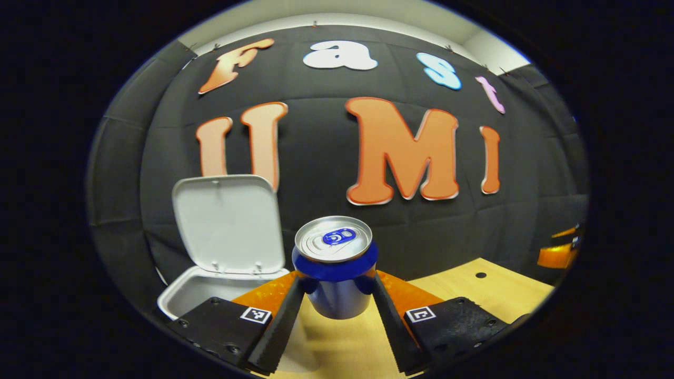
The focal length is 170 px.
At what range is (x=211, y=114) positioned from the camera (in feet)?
1.225

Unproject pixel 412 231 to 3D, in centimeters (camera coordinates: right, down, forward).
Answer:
(23.4, 13.4, 47.6)

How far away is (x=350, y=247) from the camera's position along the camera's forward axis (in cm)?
10.2

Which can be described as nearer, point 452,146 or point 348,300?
point 348,300

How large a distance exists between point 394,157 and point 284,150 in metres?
0.285

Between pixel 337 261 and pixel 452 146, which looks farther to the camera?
pixel 452 146

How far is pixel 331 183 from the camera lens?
0.426 meters

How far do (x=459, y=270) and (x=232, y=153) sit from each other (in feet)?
3.265

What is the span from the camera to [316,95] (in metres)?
0.398

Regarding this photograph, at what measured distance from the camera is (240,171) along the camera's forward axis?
0.407 m

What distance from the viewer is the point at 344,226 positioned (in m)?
0.118

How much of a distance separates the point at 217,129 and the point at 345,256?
0.538 meters

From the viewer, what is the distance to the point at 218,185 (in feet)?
0.778

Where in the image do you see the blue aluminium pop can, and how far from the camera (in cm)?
[335,266], 9.4 cm

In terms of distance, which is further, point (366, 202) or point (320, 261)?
point (366, 202)

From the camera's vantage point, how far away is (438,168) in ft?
1.418

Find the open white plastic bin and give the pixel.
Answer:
[181,294]

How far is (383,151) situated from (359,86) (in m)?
0.246

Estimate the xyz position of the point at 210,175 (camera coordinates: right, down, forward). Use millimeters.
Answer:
(-378, -60, 396)
